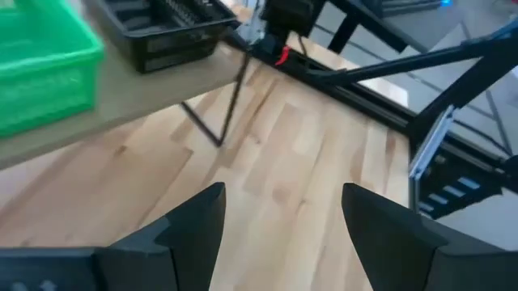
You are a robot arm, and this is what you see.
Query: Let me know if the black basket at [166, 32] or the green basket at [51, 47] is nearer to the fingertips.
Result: The black basket.
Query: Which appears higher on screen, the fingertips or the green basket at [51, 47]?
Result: The green basket at [51, 47].
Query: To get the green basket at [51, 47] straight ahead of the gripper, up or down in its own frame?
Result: Up.
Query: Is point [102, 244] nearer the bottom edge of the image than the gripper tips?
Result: Yes.
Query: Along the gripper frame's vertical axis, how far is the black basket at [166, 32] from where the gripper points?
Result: 7.2 cm up.
